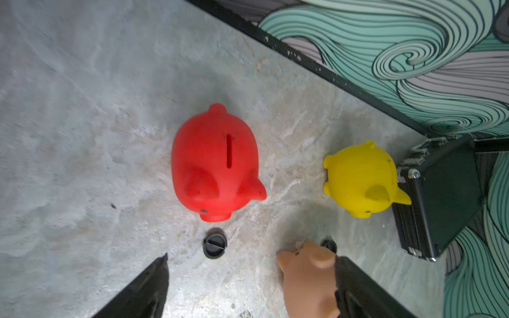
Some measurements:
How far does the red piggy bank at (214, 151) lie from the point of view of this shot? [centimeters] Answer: approximately 17.8 centimeters
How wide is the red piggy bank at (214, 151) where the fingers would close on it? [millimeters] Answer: approximately 96 millimeters
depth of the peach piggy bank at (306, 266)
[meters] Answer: approximately 0.255 meters
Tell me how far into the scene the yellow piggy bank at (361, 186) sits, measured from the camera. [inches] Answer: approximately 11.0 inches
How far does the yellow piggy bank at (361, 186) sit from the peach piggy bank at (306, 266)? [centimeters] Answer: approximately 14.2 centimeters
